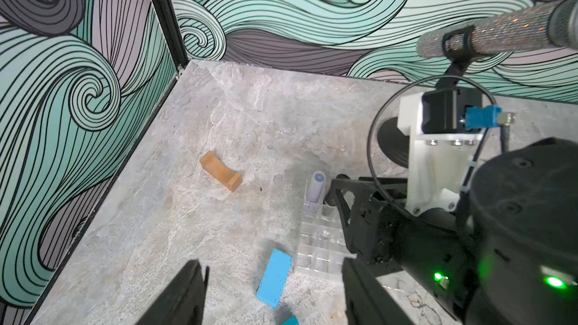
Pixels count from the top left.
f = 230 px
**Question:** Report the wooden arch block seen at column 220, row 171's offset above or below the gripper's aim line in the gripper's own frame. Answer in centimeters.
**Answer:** It's 13.6 centimeters down in the gripper's frame.

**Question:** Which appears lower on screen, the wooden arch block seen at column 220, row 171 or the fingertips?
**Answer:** The fingertips are lower in the image.

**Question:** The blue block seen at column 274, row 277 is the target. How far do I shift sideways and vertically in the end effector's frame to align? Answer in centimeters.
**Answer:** You'd move 0.1 centimeters right and 18.6 centimeters down.

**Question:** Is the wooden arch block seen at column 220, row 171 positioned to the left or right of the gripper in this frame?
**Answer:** Easy: left.

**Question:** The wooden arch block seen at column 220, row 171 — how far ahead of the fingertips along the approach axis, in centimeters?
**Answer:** 26.8 centimeters forward.

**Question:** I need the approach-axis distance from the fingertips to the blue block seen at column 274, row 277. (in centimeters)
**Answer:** The blue block seen at column 274, row 277 is 12.3 centimeters ahead.

